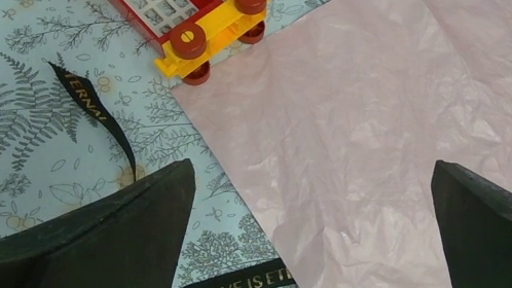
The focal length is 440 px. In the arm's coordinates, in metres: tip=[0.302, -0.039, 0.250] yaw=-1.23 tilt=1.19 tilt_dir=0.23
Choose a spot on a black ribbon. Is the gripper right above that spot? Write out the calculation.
Black ribbon: at (75, 83)
Where the gripper would land: (242, 221)
Gap right in the image ≈ -0.140 m
Gap up in the image ≈ 0.105 m
Image right, in the arm's axes = (cos(yaw), sin(yaw)) = (cos(-1.23), sin(-1.23)) = (0.334, -0.942)
Image up, in the arm's axes = (-sin(yaw), cos(yaw)) = (0.942, 0.334)
Move = gap right × image right + gap up × image up = -0.140 × (0.334, -0.942) + 0.105 × (0.942, 0.334) = (0.052, 0.167) m
Goal = tip + move = (0.302, -0.039) + (0.052, 0.167) = (0.354, 0.128) m
Length of the move = √(0.052² + 0.167²) = 0.175 m
Lined up (within 0.02 m)? 0.175 ≥ 0.02, so no
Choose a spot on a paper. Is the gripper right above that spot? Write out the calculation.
Paper: at (484, 65)
Where the gripper would land: (242, 221)
Gap right in the image ≈ 0.245 m
Gap up in the image ≈ 0.165 m
Image right, in the arm's axes = (cos(yaw), sin(yaw)) = (cos(-1.23), sin(-1.23)) = (0.334, -0.942)
Image up, in the arm's axes = (-sin(yaw), cos(yaw)) = (0.942, 0.334)
Move = gap right × image right + gap up × image up = 0.245 × (0.334, -0.942) + 0.165 × (0.942, 0.334) = (0.237, -0.176) m
Goal = tip + move = (0.302, -0.039) + (0.237, -0.176) = (0.539, -0.215) m
Length of the move = √(0.237² + (-0.176)²) = 0.295 m
Lined up (within 0.02 m)? 0.295 ≥ 0.02, so no
